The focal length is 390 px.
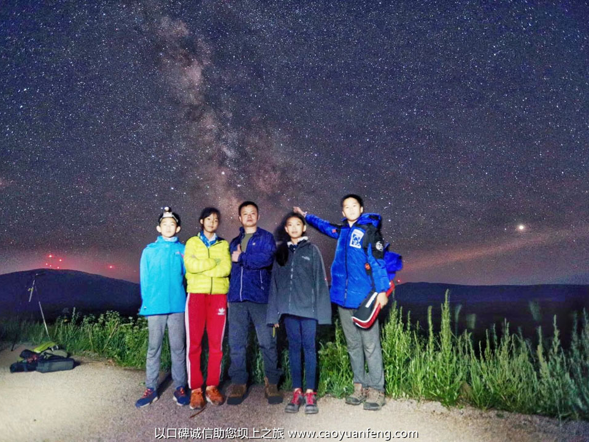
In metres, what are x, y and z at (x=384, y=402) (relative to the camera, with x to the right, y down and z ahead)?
(0.93, 1.89, 4.09)

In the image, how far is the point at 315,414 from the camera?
3840 mm

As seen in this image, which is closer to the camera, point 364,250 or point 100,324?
point 364,250

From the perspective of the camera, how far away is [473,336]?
14.5 meters

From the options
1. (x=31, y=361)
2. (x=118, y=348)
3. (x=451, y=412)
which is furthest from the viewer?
(x=118, y=348)

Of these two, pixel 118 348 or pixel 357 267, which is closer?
pixel 357 267

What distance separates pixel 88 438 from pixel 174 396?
1.00 meters

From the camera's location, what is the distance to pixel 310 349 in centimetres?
412

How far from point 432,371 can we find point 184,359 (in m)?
2.75

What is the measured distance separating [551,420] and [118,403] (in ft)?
13.9

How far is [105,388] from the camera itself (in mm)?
4674

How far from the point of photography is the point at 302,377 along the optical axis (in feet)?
15.6

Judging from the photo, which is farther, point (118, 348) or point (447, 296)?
point (118, 348)

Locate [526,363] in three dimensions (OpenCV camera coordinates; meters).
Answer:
(2.51, 1.54, 4.28)

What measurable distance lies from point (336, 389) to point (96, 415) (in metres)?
2.47

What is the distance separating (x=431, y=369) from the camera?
438 cm

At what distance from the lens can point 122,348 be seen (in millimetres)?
6526

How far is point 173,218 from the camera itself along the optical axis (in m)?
4.58

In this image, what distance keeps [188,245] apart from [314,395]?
207 cm

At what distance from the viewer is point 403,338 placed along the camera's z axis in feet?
15.5

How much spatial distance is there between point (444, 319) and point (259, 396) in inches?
89.0

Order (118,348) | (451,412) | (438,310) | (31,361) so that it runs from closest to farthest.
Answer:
(451,412), (31,361), (118,348), (438,310)

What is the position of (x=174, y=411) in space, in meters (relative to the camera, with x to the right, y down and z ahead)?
(-1.20, 1.91, 3.91)
